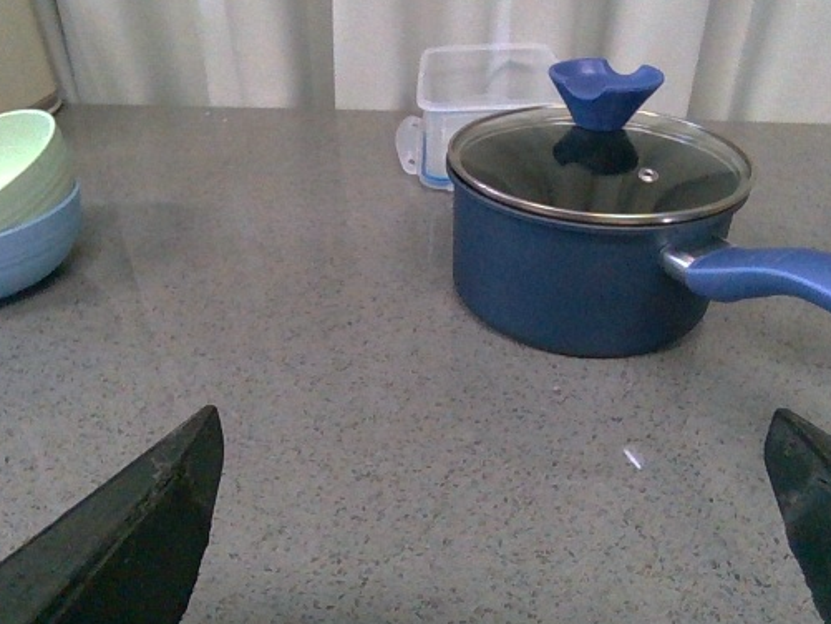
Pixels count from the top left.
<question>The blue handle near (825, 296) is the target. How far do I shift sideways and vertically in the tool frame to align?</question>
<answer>The gripper should go 5.7in to the right and 2.5in down.</answer>
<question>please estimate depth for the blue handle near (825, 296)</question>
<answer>Looks like 9.9in.</answer>
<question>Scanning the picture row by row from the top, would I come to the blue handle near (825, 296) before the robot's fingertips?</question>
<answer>Yes.</answer>
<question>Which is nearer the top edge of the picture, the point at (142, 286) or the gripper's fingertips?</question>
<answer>The point at (142, 286) is closer to the top edge than the gripper's fingertips.</answer>
